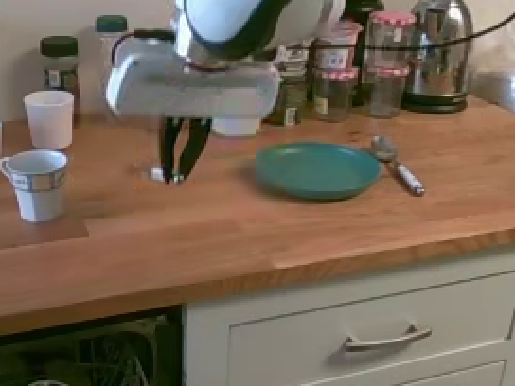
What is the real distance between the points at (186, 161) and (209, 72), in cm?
13.0
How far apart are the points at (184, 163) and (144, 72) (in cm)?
14.3
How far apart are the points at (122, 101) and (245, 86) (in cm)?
14.7
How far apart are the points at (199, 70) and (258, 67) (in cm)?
7.1
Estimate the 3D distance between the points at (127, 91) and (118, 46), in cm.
5.1
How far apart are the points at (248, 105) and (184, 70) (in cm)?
9.7
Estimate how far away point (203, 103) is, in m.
0.87
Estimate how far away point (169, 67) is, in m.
0.83
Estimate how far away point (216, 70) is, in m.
0.83
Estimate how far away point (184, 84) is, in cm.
84.9
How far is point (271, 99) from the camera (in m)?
0.89
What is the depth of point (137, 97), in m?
0.84
